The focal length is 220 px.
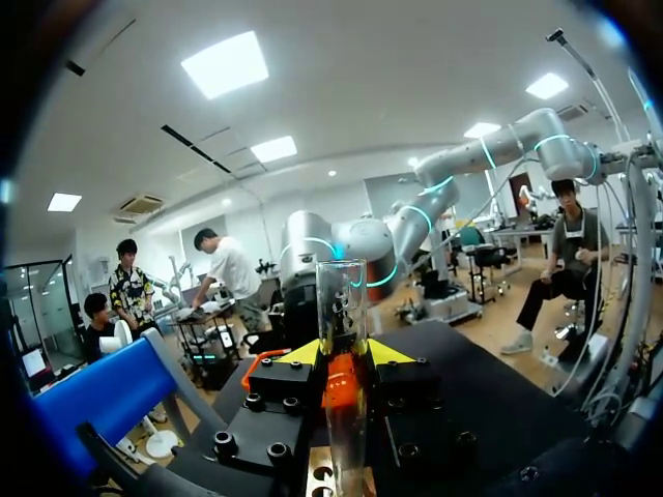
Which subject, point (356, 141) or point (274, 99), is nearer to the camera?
point (274, 99)

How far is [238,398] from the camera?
0.429 metres

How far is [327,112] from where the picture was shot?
218.0 centimetres

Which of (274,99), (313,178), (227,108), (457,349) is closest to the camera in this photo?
(457,349)

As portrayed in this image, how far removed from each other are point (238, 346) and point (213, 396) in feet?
3.710

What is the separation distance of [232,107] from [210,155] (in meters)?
0.996

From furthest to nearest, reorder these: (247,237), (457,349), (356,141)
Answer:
1. (247,237)
2. (356,141)
3. (457,349)

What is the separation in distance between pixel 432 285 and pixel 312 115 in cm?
235.4

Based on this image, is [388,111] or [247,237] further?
[247,237]

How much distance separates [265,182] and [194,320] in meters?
3.027

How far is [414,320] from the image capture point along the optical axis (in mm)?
2221

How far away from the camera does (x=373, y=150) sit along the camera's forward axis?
3.576 m

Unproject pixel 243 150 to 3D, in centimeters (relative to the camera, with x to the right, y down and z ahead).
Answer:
(-133.9, -148.2, 252.3)

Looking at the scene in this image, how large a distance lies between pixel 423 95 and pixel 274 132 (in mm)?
1904

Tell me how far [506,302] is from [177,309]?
4098 mm

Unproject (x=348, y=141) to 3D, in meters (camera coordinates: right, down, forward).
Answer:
(0.101, -1.865, 3.126)

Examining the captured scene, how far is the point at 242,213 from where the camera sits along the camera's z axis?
5048 mm

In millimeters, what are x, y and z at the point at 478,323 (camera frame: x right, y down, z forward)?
(1376, 653, 1859)

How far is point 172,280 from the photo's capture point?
239.3 cm

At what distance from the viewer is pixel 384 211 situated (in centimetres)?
529.2

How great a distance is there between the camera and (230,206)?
14.808ft

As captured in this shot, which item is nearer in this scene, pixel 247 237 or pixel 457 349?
pixel 457 349

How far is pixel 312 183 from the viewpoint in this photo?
470.6cm
